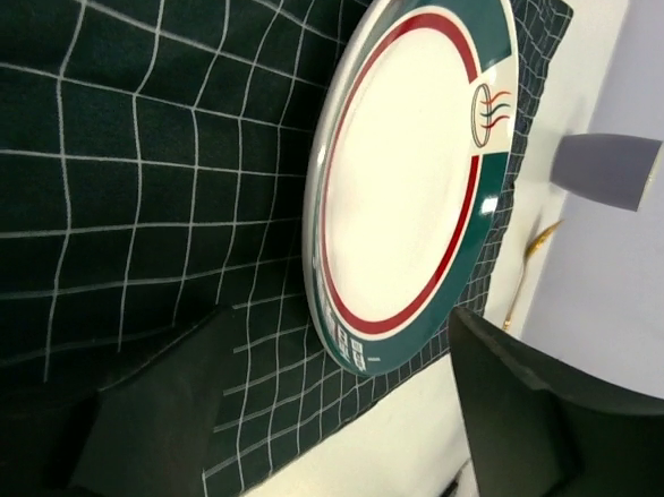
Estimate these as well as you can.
Prompt: The plate at (398, 178) sits on which side of the fingers, left or right? Reply in plain English.
Response: The plate at (398, 178)? right.

Prompt: Estimate how much forward motion is left before the fingertips draw level with the plate at (398, 178). (Unit: millimeters) Reply in plain English.
Response: Looks like 85 millimetres.

